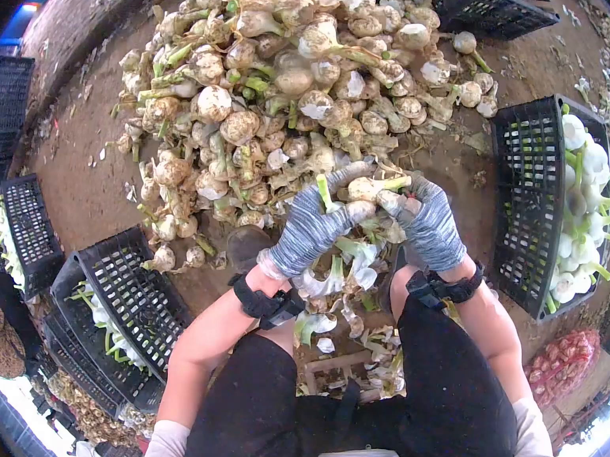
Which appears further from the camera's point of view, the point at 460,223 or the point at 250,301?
the point at 460,223

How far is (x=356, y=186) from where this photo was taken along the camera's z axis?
0.851 feet

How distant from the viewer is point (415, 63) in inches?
12.44

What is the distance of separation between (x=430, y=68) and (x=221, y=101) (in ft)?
1.090

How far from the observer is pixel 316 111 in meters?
0.310

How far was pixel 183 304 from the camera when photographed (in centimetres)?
56.5

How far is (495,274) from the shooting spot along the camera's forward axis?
1.525 feet

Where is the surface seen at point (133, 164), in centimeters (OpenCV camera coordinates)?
(-44.4, -16.7, 49.7)

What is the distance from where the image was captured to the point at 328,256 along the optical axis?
20.46 inches

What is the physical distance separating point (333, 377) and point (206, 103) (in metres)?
0.711

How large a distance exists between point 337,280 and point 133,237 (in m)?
0.515

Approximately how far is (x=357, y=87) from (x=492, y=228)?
453 mm

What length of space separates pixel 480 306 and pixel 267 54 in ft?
1.520

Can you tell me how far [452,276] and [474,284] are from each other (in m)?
0.033

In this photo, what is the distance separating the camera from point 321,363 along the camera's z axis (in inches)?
23.11

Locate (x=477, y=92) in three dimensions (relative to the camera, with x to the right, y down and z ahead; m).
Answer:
(0.352, -0.286, 0.348)

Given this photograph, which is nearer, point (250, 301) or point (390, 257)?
point (250, 301)

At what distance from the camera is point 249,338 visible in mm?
335

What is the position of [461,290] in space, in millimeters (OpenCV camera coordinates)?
(195, 77, 251)

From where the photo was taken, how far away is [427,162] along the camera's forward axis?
17.95 inches
